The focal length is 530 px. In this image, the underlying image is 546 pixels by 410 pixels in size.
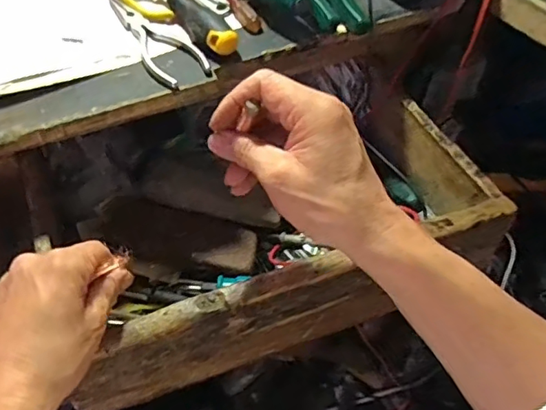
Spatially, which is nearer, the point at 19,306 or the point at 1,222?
the point at 19,306

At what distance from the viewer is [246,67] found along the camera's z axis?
0.470m

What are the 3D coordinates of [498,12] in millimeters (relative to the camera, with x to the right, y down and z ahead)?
(218, -192, 564)

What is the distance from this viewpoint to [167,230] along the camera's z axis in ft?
1.779

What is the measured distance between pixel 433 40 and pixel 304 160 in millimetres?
345

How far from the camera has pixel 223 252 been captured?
1.739 feet

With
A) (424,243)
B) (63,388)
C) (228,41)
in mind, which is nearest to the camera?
(63,388)

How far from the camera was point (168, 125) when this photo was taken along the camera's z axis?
543 millimetres

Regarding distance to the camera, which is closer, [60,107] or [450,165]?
[60,107]

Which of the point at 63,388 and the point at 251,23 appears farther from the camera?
the point at 251,23

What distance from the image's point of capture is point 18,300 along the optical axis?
0.311 meters

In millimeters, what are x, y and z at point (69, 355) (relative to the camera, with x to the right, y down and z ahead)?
(-122, 89, 307)

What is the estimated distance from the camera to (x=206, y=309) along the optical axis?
0.409m

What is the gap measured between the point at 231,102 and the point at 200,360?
0.781 feet

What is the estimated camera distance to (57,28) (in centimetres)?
48.1

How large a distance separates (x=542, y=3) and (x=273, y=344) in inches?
15.78

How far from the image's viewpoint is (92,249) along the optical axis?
14.03 inches

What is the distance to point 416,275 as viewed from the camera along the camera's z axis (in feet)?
1.088

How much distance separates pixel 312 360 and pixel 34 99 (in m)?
0.832

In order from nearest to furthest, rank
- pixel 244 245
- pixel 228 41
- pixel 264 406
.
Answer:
pixel 228 41
pixel 244 245
pixel 264 406

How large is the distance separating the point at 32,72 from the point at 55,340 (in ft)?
0.836

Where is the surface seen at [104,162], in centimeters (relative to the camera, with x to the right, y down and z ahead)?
(-18.0, -4.4, 54.2)
